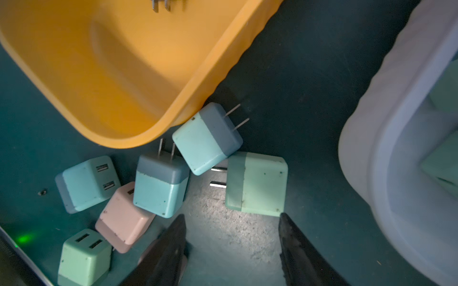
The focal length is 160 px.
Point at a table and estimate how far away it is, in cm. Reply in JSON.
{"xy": [309, 74], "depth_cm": 13.2}
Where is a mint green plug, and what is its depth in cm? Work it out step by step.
Pixel: (256, 184)
Opposite edges: (226, 179), (286, 187)
Span in the image = √((286 − 226)² + (187 − 179)²) = 61 px
Physical span ≈ 4.5 cm
Depth = focal length × physical span / span in the image = 160 × 4.5 / 61 = 11.8 cm
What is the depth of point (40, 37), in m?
0.119
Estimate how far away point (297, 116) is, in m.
0.136
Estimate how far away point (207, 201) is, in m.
0.157
